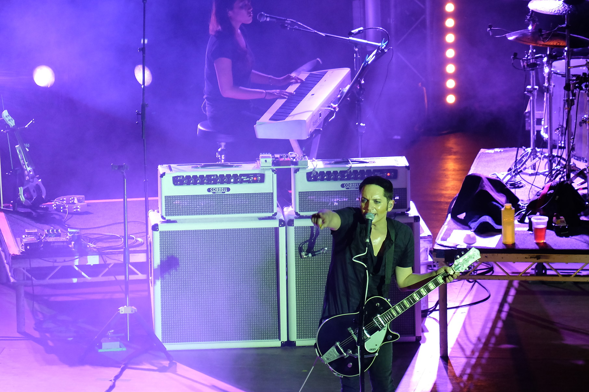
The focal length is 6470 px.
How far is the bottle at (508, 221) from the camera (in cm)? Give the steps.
Opposite edges: (507, 203), (508, 245)
Physical size ≈ 23.8 cm
Size in the image = √((508 - 507)² + (245 - 203)²) = 42 px
Distance = focal length × physical size / size in the image = 6470 × 23.8 / 42 = 3666.3 cm
